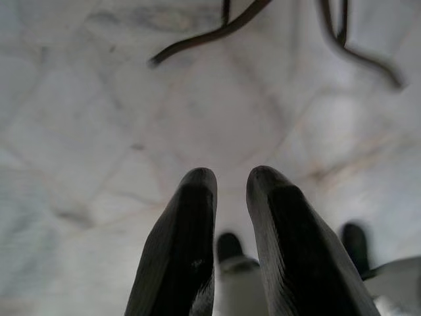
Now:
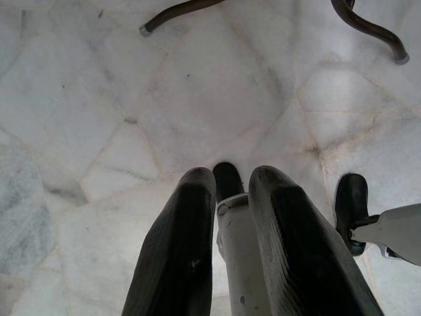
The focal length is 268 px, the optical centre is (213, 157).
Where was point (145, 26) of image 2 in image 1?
[154, 58]
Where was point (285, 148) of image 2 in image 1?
[288, 173]
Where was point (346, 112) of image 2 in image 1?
[347, 138]
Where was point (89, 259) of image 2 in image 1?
[93, 284]
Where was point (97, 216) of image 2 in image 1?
[103, 240]
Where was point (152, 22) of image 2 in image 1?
[161, 55]
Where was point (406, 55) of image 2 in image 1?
[402, 83]
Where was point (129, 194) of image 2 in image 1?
[134, 218]
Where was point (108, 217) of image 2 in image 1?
[113, 241]
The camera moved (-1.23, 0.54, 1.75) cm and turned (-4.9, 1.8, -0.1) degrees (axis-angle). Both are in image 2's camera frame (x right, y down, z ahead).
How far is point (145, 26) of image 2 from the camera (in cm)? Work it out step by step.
In image 1: (154, 58)
Lens distortion: small
Without the rotation = (154, 58) rotated by (4.9, -1.8, 0.1) degrees = (143, 30)
Disparity in y = 30 - 26 = 4 px, too small to triangulate
Depth: about 65.0 cm
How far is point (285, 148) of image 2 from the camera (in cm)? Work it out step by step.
In image 1: (288, 173)
Lens distortion: small
Without the rotation = (288, 173) rotated by (4.9, -1.8, 0.1) degrees = (279, 150)
Disparity in x = 279 - 285 = -6 px, too small to triangulate
Depth: about 66.6 cm
